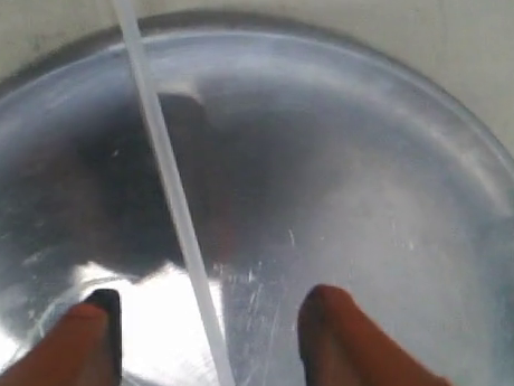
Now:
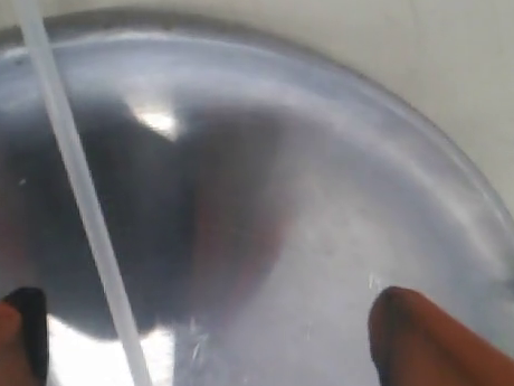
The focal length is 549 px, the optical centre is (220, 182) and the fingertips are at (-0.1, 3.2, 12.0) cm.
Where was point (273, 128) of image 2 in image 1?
[314, 108]
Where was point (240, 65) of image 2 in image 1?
[288, 53]
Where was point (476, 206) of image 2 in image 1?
[495, 171]
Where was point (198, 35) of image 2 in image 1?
[255, 29]
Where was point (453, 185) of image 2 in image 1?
[474, 154]
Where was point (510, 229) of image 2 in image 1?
out of view
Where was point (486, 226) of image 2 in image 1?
[504, 187]
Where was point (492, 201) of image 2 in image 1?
[508, 166]
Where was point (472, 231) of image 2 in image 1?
[492, 193]
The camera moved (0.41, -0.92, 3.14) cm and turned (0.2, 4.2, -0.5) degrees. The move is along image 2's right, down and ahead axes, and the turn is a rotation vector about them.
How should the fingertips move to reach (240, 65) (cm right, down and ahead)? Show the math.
Match in image 1: (288, 53)
Lens distortion: small
Without the rotation = (288, 53) rotated by (-0.2, -4.2, 0.5) degrees = (249, 56)
Shift in x = 249 - 240 = 9 px, too small to triangulate
Depth ≈ 14.1 cm
Right of the camera = (x - centre x) × depth / focal length = (240 - 220) × 14.1 / 549 = 0.5 cm
Down from the camera = (y - centre y) × depth / focal length = (65 - 182) × 14.1 / 549 = -3.0 cm
From the fingertips = (right, down, depth) - fingertips = (0.5, -3.0, 14.1) - (-0.1, 3.2, 12.0) = (0.6, -6.2, 2.1) cm
Would the fingertips close on that exact spot? no
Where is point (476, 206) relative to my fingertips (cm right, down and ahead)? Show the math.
Match in image 1: (495, 171)
Lens distortion: small
Without the rotation = (495, 171) rotated by (-0.2, -4.2, 0.5) degrees = (446, 175)
Shift in y = 175 - 206 = -31 px
Pixels from centre = 175 - 182 = -7 px
Depth = (focal length × move down - pixels from centre × move ahead) / shift = (549 × (-0.92) - (-7) × 3.14) / (-31) = (-505.08 - (-21.98)) / (-31) = -483.1 / (-31) = 15.6 cm
Right of the camera = (x - centre x) × depth / focal length = (476 - 220) × 15.6 / 549 = 7.3 cm
Down from the camera = (y - centre y) × depth / focal length = (206 - 182) × 15.6 / 549 = 0.7 cm
From the fingertips = (right, down, depth) - fingertips = (7.3, 0.7, 15.6) - (-0.1, 3.2, 12.0) = (7.4, -2.5, 3.6) cm
Would the fingertips close on that exact spot? no
